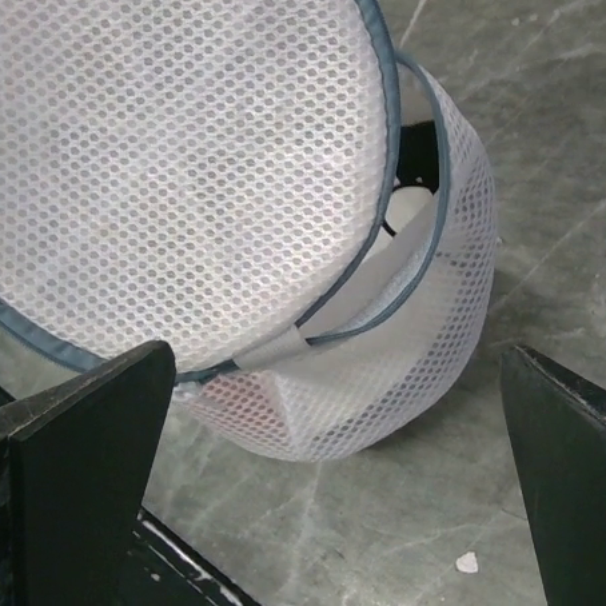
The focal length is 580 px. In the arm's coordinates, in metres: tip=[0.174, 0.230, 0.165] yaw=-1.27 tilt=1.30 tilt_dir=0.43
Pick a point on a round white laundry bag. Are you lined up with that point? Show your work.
Round white laundry bag: at (146, 128)
Spot straight below the gripper: (482, 436)
Offset right in the picture ≈ -0.062 m
Offset up in the picture ≈ 0.079 m
Picture right, in the arm's axes = (cos(yaw), sin(yaw)) = (cos(-1.27), sin(-1.27)) = (0.296, -0.955)
Picture up, in the arm's axes = (-sin(yaw), cos(yaw)) = (0.955, 0.296)
Move = offset right · picture right + offset up · picture up = -0.062 · (0.296, -0.955) + 0.079 · (0.955, 0.296) = (0.057, 0.083) m
Goal = tip + move = (0.174, 0.230) + (0.057, 0.083) = (0.231, 0.313) m
Distance to move = √(0.057² + 0.083²) = 0.101 m
Lined up (within 0.02 m)? 0.101 ≥ 0.02, so no
